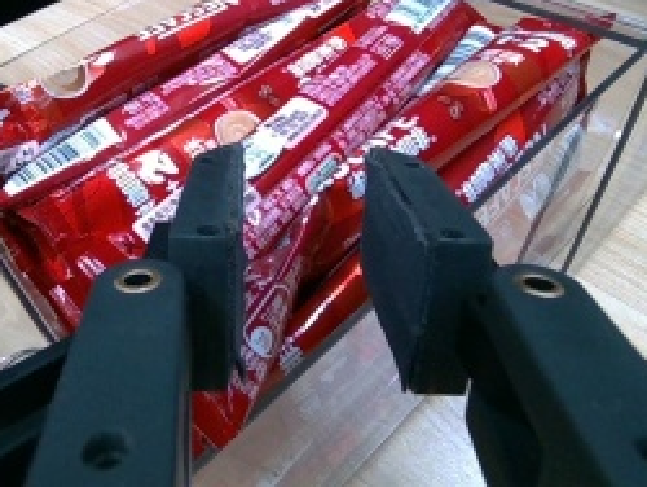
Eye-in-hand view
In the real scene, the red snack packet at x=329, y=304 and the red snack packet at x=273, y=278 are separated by 1.3 cm, point to point.
